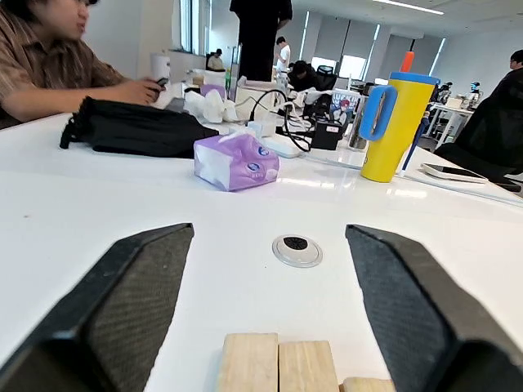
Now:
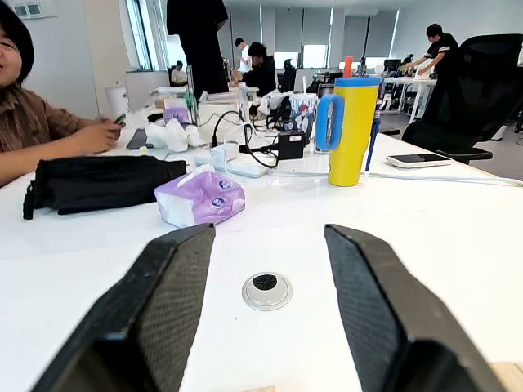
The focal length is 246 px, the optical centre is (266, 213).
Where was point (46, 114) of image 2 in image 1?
[92, 65]
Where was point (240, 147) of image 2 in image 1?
[276, 127]
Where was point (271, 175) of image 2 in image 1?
[303, 159]
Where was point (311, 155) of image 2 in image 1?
[344, 150]
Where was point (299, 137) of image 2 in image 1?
[336, 129]
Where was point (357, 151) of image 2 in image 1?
[398, 148]
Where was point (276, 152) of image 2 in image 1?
[310, 140]
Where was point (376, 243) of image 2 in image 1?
on the gripper
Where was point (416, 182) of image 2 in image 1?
[450, 192]
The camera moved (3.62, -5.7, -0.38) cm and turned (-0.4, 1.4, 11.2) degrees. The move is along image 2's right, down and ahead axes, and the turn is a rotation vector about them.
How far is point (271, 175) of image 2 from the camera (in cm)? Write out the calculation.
Match in image 1: (303, 159)
Lens distortion: small
With the camera's turn undone = (303, 159) rotated by (0.4, -1.4, -11.2) degrees = (286, 152)
Disparity in y = 152 - 175 = -23 px
Pixels from centre = 152 - 213 = -61 px
Depth = (focal length * move down - pixels from centre * move ahead) / disparity = (246 * (-5.7) - (-61) * (-0.38)) / (-23) = (-1402.2 - 23.18) / (-23) = -1425.38 / (-23) = 62.0 cm
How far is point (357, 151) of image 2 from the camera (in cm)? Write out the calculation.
Match in image 1: (398, 148)
Lens distortion: small
With the camera's turn undone = (398, 148) rotated by (0.4, -1.4, -11.2) degrees = (376, 123)
Disparity in y = 123 - 151 = -28 px
Pixels from centre = 123 - 213 = -90 px
Depth = (focal length * move down - pixels from centre * move ahead) / disparity = (246 * (-5.7) - (-90) * (-0.38)) / (-28) = (-1402.2 - 34.2) / (-28) = -1436.4 / (-28) = 51.3 cm
